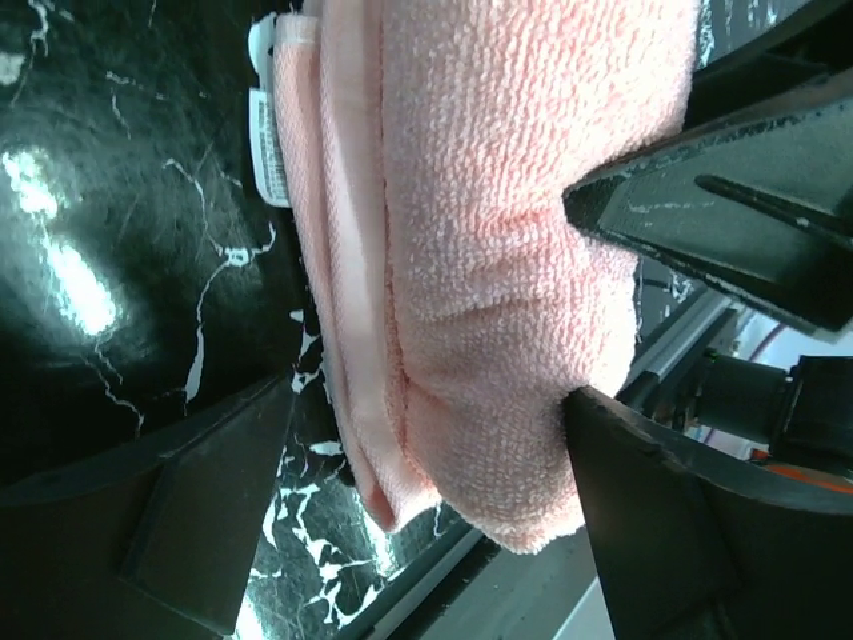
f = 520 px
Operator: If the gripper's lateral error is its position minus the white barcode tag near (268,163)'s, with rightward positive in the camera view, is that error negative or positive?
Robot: positive
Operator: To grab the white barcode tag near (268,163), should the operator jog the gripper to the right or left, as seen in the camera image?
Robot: left
